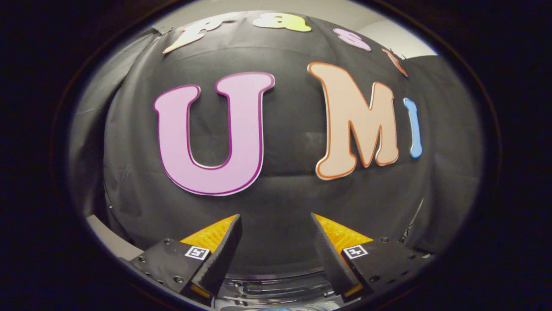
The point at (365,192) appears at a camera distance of 35.9 centimetres.
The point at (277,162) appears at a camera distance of 31.9 centimetres.
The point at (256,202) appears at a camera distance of 32.9 centimetres.
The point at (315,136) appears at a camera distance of 31.7 centimetres.
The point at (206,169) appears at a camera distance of 30.5 centimetres.
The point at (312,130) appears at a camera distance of 31.4 centimetres.
